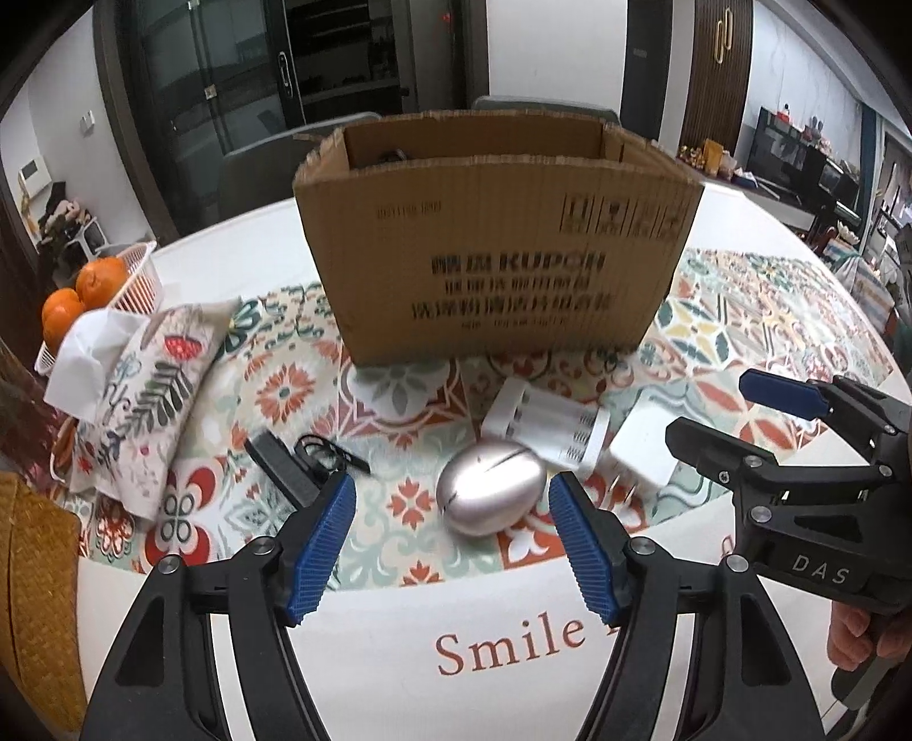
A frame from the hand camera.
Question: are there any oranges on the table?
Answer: yes, there are some oranges in a basket on the left.

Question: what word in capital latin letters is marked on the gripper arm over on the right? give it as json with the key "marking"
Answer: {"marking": "DAS"}

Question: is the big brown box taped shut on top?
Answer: no, it's open

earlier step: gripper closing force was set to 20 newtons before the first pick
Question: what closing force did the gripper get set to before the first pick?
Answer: it was set to 20 newtons.

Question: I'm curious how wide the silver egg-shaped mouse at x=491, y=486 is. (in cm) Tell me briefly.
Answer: The silver egg-shaped mouse at x=491, y=486: about 6.1 cm.

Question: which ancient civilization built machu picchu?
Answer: the inca

